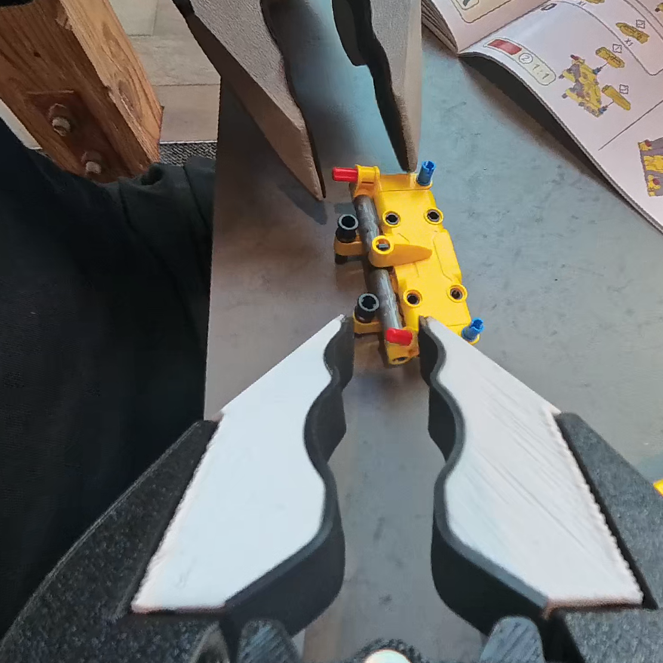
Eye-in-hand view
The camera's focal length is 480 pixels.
The depth of pixel [401, 49] is 6.5 in.
Judging by eye, pixel [430, 461] is 6.3 in from the camera.
The range from the camera to pixel [253, 553] is 2.7 in.
Measured from the camera, pixel [565, 307] is 7.0 in away.
Seen from the camera, pixel [639, 228] lies further off than pixel [577, 602] by about 5.2 in.
The picture puts pixel [304, 371] at a depth of 4.3 in.
The 3D distance between pixel [304, 371] and pixel [253, 553] comes to 1.9 in.
